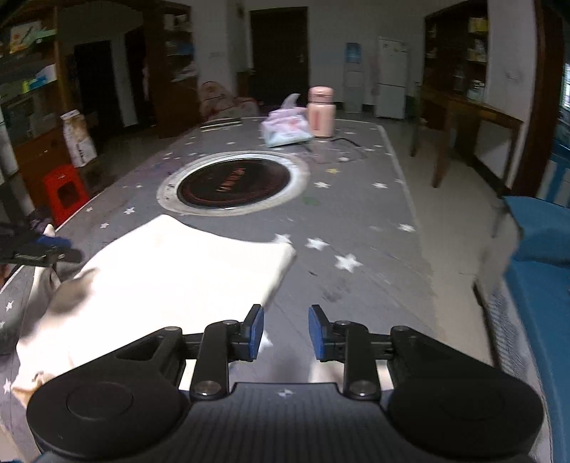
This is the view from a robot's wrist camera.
The camera sees the surface at <419, 211> at a depth of 1.6m.
The distance between the lens and the surface at <372, 92> is 3.8m.
The depth at the red stool at <66, 192> is 1.5m.
When the garment at <178, 278> and the surface at <355, 69> are compared by distance to the camera, the closer is the garment at <178, 278>.
Going straight from the red stool at <66, 192> to the surface at <419, 211> covers 2.6m.
The nearer to the camera, of the surface at <383, 286> and the surface at <70, 238>, is the surface at <383, 286>.
The depth of the surface at <252, 76> is 3.9m.
